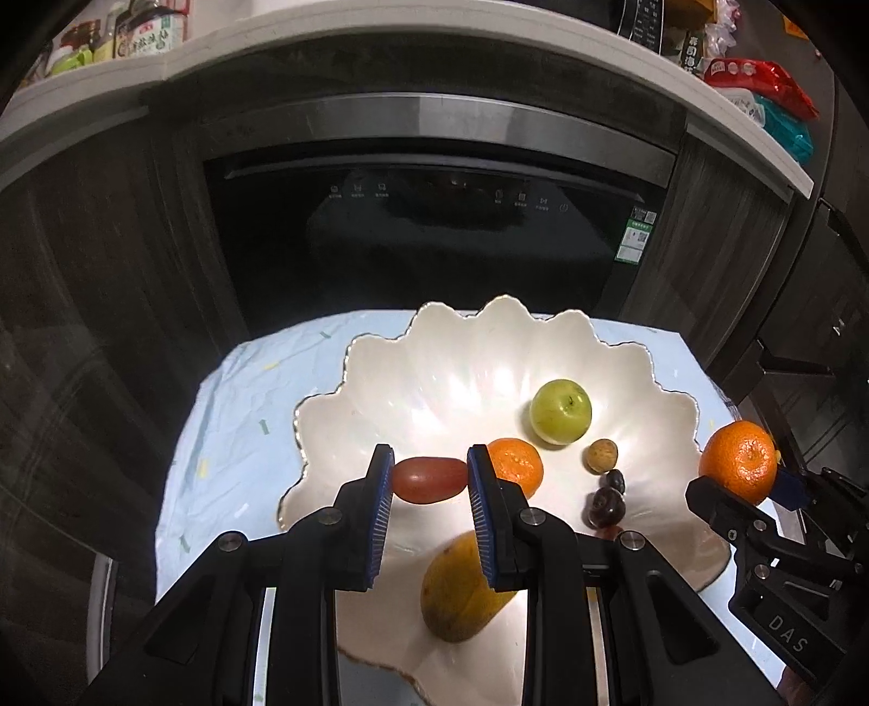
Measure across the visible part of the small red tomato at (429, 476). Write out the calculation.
Actual size ≈ 1.7 cm
Edge pixels: (429, 456), (429, 504)
Size in pixels = 504 − 456 = 48 px
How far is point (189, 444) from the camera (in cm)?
21.3
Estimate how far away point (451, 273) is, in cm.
42.5
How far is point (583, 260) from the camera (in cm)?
40.2
